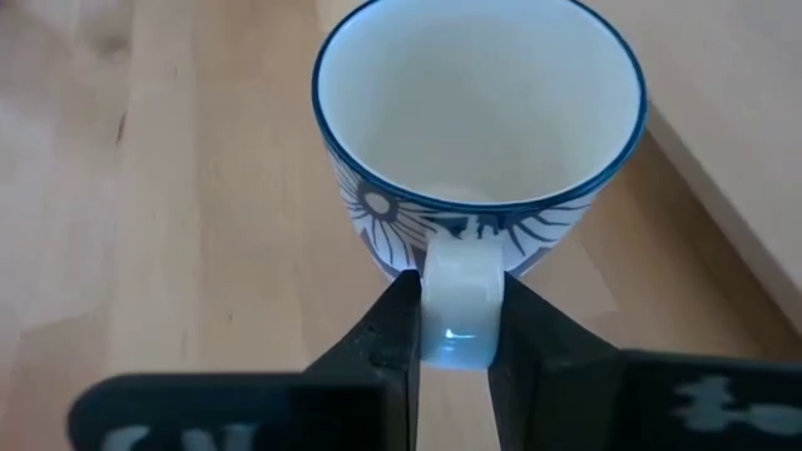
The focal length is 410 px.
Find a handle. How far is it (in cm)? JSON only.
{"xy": [464, 269], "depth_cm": 9.0}
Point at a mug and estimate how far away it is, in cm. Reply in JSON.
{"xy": [480, 93], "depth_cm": 13.8}
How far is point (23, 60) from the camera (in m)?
0.318
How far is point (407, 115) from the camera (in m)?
0.139
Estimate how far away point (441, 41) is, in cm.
13.2
